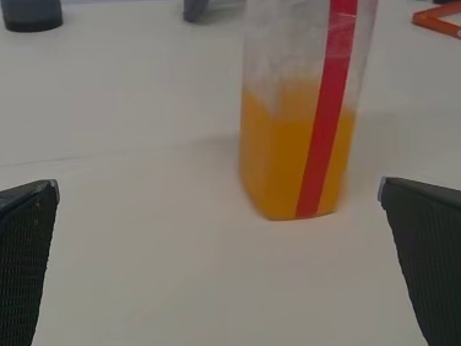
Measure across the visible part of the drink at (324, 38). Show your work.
Actual size ≈ 5.6 cm
Edges: (244, 32), (370, 42)
Apparent size = sqrt((370 - 244)^2 + (42 - 32)^2) = 126 px
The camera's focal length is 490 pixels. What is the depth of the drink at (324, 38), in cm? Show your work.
Depth = focal length * actual size / apparent size = 490 * 5.6 / 126 = 21.8 cm
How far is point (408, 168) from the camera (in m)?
0.282
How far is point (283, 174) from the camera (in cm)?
22.6
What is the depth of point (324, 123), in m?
0.213
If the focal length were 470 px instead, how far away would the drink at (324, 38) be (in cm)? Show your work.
Depth = focal length * actual size / apparent size = 470 * 5.6 / 126 = 20.9 cm
